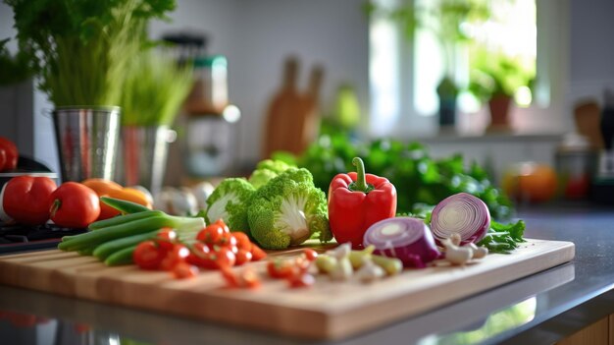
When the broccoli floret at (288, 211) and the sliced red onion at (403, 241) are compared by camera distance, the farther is the broccoli floret.
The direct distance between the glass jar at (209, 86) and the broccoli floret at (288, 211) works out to 1.68 metres.
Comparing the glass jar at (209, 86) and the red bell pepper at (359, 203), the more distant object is the glass jar.
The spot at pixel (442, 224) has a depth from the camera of 1.22 metres.
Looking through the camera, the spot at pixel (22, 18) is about 1.44 metres away.
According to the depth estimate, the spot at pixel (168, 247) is 1.08 metres from the camera.
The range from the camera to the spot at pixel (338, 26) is 3.21 metres.
